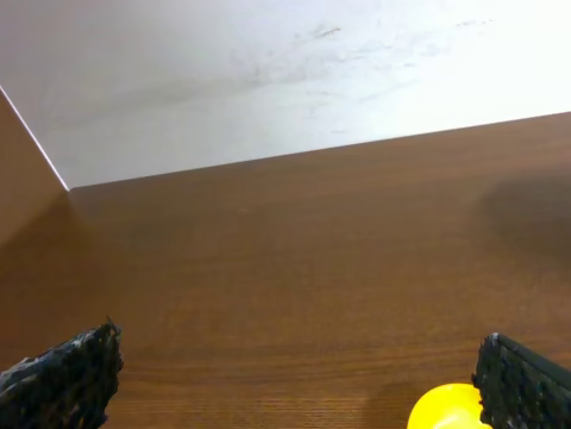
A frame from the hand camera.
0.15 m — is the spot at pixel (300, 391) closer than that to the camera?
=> no
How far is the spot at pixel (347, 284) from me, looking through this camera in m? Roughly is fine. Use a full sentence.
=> The distance between the lens and the spot at pixel (347, 284) is 0.35 m.
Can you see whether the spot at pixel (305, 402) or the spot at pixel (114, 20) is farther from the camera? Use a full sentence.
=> Comparing the spot at pixel (305, 402) with the spot at pixel (114, 20), the object at greater depth is the spot at pixel (114, 20).
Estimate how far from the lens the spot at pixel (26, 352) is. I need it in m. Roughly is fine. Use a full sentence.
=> The distance from the camera to the spot at pixel (26, 352) is 0.38 m.
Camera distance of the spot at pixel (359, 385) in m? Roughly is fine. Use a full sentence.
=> The spot at pixel (359, 385) appears at a camera distance of 0.26 m.
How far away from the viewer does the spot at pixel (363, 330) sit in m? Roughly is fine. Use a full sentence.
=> From the viewpoint of this photo, the spot at pixel (363, 330) is 0.30 m away.
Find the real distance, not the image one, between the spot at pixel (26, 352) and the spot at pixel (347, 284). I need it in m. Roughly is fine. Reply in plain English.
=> Straight-line distance, the spot at pixel (26, 352) to the spot at pixel (347, 284): 0.31 m.
